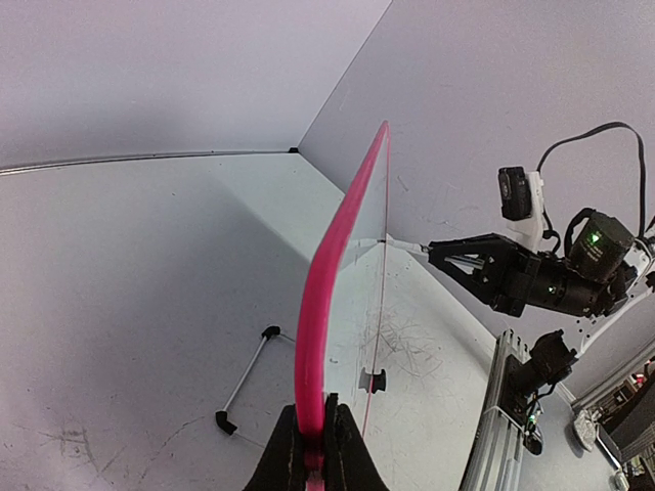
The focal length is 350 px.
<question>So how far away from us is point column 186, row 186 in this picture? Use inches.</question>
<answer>The depth is 21.9 in.</answer>
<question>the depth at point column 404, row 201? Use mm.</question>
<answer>That's 841 mm.</answer>
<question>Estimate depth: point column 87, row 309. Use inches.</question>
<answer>It's 11.9 in away.</answer>
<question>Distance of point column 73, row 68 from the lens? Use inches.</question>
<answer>Estimated at 14.1 in.</answer>
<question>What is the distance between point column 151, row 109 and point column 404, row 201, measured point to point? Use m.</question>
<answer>Approximately 0.605 m.</answer>
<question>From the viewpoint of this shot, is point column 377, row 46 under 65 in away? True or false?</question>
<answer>True.</answer>
